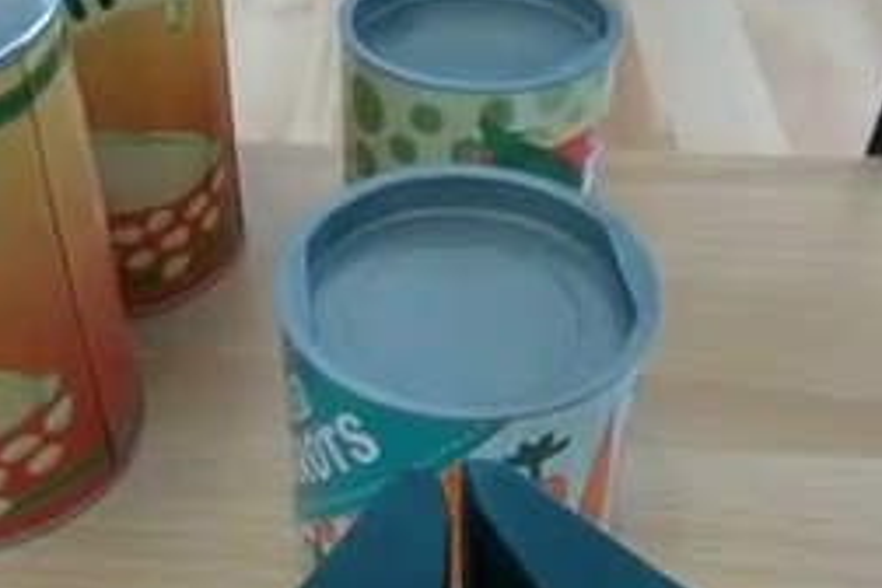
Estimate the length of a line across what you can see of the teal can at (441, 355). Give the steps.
Physical span ~ 6.0 cm
Edge pixels: (285, 372), (661, 333)
Span in the image = sqrt((661 - 285)**2 + (372 - 333)**2) = 378 px
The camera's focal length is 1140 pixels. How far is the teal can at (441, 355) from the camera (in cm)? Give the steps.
Distance from the camera = focal length * physical span / span in the image = 1140 * 6.0 / 378 = 18.1 cm
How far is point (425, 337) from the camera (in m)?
0.19
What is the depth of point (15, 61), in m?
0.17
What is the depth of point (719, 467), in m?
0.23
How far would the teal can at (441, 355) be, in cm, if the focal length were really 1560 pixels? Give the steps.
Distance from the camera = focal length * physical span / span in the image = 1560 * 6.0 / 378 = 24.8 cm
